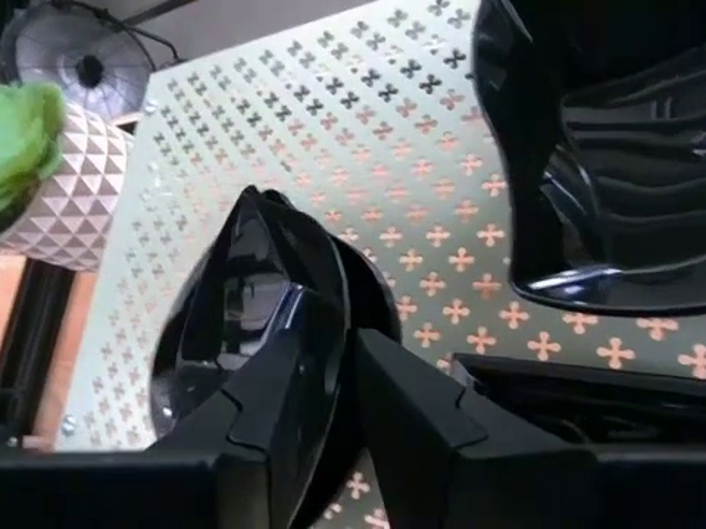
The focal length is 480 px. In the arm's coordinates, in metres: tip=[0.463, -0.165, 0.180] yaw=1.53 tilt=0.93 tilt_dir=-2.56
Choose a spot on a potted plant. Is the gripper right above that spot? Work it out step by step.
Potted plant: pixel (28, 168)
Where the gripper would land: (415, 367)
Gap right in the picture: about -0.247 m
Gap up in the picture: about 0.150 m
Picture right, in the arm's axes = (cos(yaw), sin(yaw)) = (cos(1.53), sin(1.53)) = (0.041, 0.999)
Picture up, in the arm's axes = (-sin(yaw), cos(yaw)) = (-0.999, 0.041)
Move = gap right * picture right + gap up * picture up = -0.247 * (0.041, 0.999) + 0.150 * (-0.999, 0.041) = (-0.160, -0.241) m
New position = tip + move = (0.463, -0.165) + (-0.160, -0.241) = (0.303, -0.406) m
Length of the move = sqrt((-0.160)^2 + (-0.241)^2) = 0.289 m
Lined up (within 0.02 m)? 0.289 >= 0.02, so no
